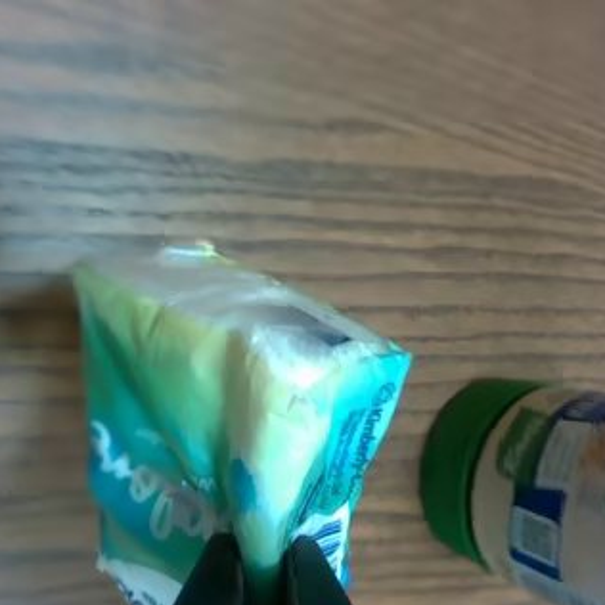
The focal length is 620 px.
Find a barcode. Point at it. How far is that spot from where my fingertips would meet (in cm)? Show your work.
Where the fingertips would meet: pixel (280, 570), depth ≈ 9.5 cm
Barcode: pixel (537, 533), depth ≈ 16.8 cm
Forward = object depth − fingertip depth = 16.8 − 9.5 = 7.3 cm
Right of the fingertips ≈ 6.9 cm
Down from the fingertips ≈ 1.7 cm
Total distance = √(forward² + right² + down²) = √(7.3² + 6.9² + 1.7²) = 10.2 cm
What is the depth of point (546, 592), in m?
0.17
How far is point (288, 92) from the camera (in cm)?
17.6
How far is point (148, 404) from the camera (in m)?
0.11
